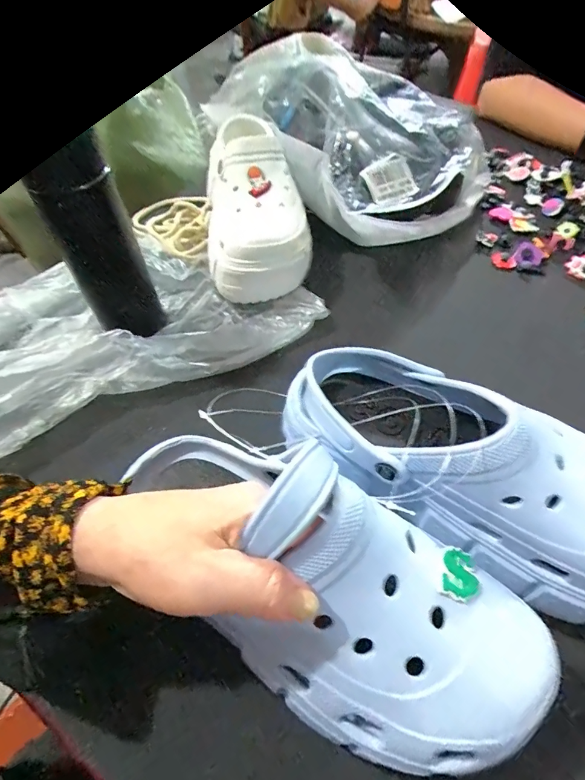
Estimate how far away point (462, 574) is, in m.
0.204
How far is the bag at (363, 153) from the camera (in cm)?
50.1
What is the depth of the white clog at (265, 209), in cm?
45.1
